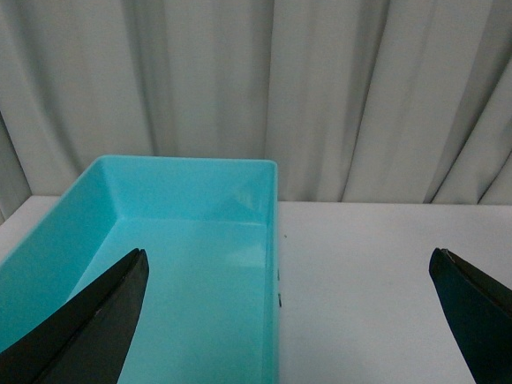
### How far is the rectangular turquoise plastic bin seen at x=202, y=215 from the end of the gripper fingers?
41.9 cm

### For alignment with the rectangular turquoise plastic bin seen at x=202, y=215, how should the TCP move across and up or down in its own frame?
left by 8.0 cm, then down by 23.5 cm

